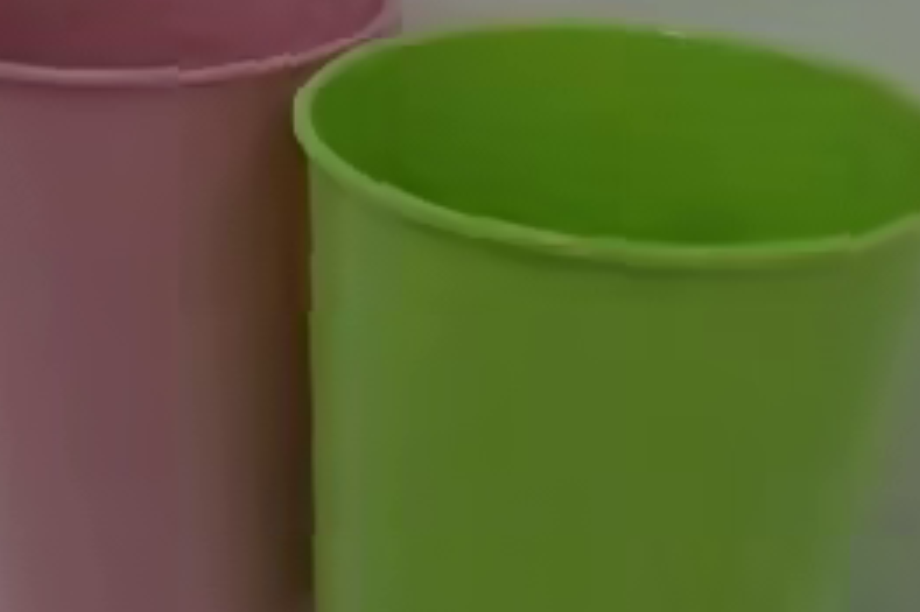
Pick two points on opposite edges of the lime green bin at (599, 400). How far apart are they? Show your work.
Actual span ≈ 13.5 cm
Edges: (320, 500), (861, 479)
Apparent span = √((861 - 320)² + (500 - 479)²) = 541 px
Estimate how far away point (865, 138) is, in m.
0.36
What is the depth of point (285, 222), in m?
0.40
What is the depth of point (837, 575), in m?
0.34
